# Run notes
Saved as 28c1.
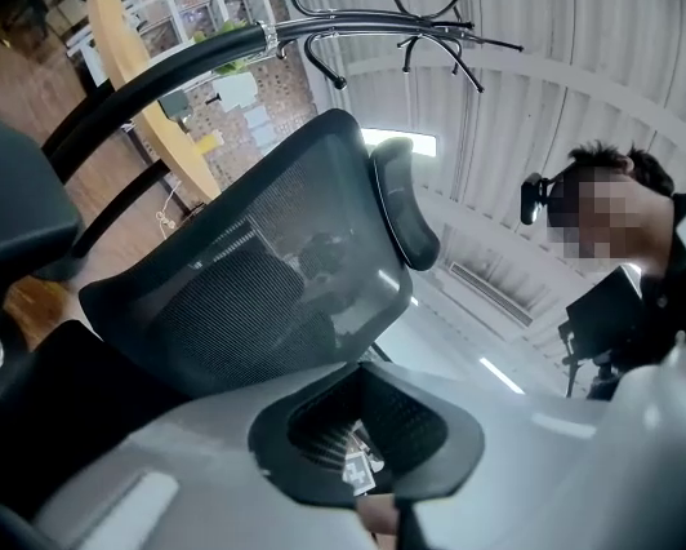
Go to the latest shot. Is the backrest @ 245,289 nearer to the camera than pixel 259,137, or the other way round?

The backrest @ 245,289

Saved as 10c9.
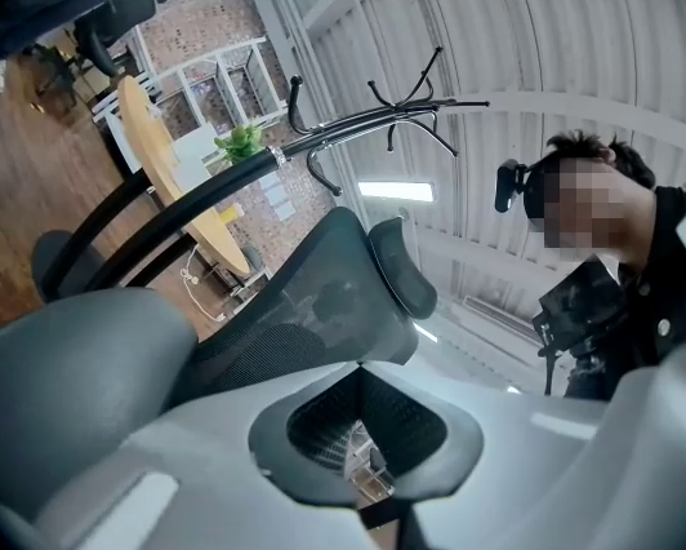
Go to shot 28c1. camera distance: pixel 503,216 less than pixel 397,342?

Yep

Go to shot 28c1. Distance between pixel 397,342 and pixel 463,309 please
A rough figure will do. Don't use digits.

One hundred fifty-six centimetres

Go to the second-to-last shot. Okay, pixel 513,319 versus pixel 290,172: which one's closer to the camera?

Pixel 290,172

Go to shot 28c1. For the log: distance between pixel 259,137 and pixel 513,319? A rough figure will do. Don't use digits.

Three hundred seventy-five centimetres

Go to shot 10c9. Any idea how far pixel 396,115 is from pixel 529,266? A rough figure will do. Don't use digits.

Two hundred seven centimetres

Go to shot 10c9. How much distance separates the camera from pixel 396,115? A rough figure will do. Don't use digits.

Forty-one centimetres

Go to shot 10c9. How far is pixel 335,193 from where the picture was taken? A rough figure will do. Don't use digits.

Thirty-seven centimetres

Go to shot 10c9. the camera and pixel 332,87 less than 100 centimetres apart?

Nope

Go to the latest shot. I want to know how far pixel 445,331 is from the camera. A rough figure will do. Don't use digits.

Three hundred fourteen centimetres

